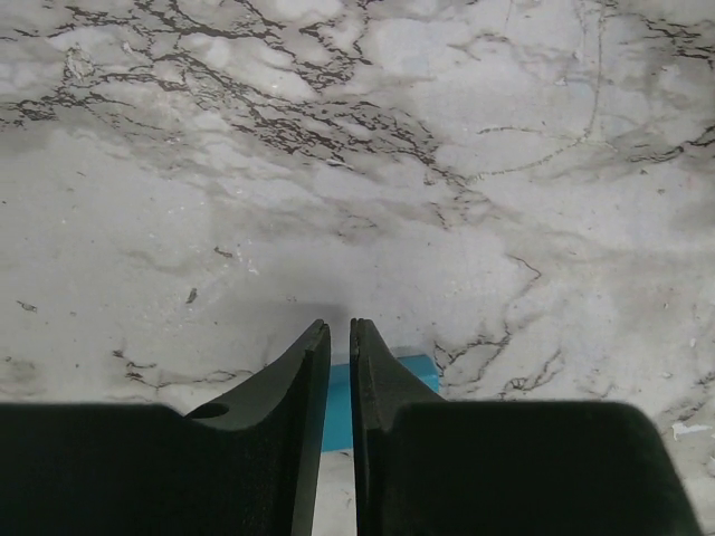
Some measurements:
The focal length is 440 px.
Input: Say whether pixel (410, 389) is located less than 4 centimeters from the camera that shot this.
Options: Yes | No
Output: No
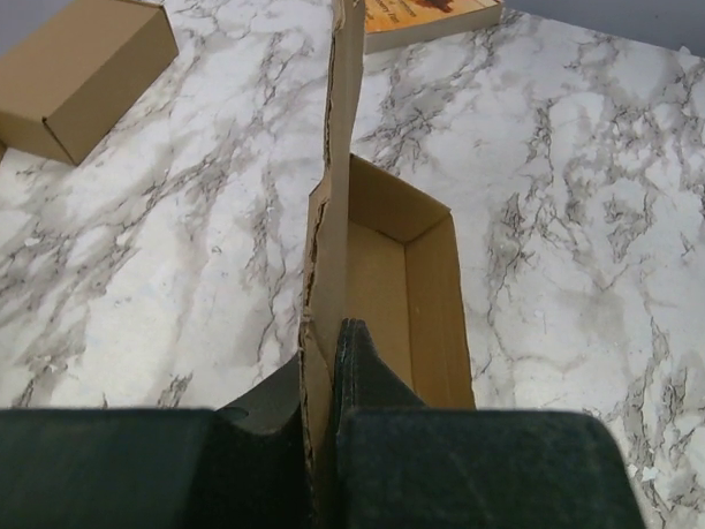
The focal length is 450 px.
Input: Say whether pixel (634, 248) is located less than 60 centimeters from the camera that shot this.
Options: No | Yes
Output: Yes
